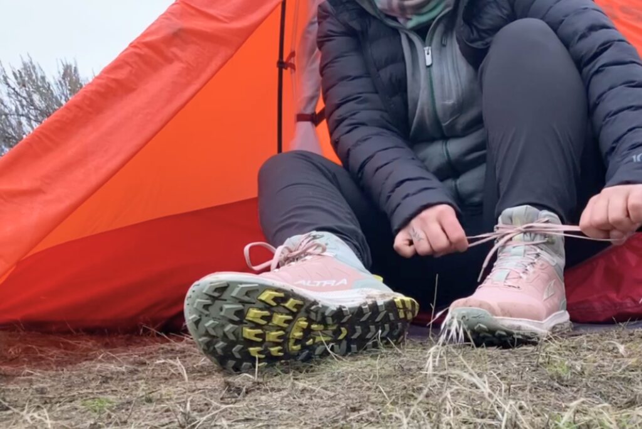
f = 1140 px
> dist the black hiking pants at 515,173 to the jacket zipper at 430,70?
About 29.4 centimeters
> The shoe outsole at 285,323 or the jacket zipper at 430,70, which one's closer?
The shoe outsole
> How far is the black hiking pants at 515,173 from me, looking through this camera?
About 143.9 centimeters
